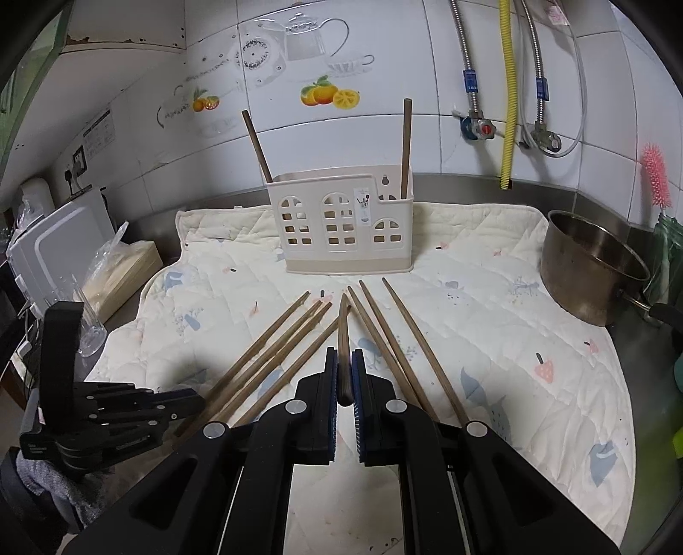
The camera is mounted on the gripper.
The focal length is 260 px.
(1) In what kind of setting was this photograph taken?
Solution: The photograph shows a kitchen counter area against a tiled wall.
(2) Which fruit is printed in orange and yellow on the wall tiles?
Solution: Citrus fruit, resembling oranges
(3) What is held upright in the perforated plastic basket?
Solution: Two brown chopsticks are standing in the basket, one toward each end.
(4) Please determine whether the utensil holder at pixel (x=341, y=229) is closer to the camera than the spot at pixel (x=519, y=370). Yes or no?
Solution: No.
